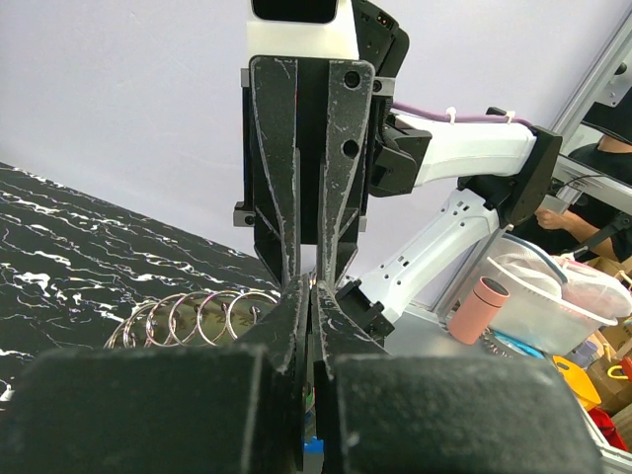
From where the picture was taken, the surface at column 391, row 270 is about 50.3 centimetres away.
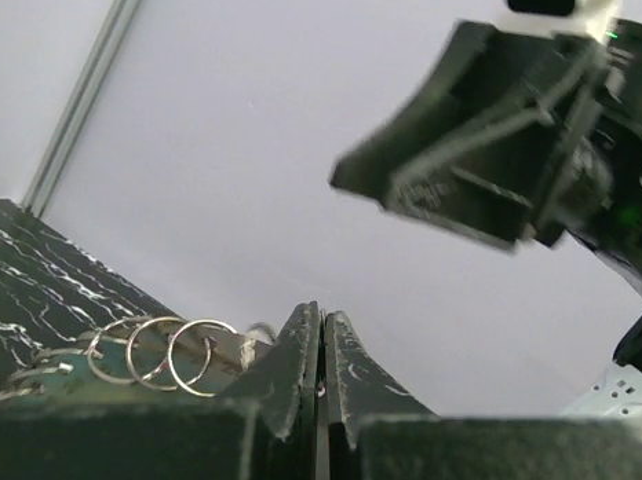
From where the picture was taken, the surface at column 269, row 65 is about 82.6 centimetres away.
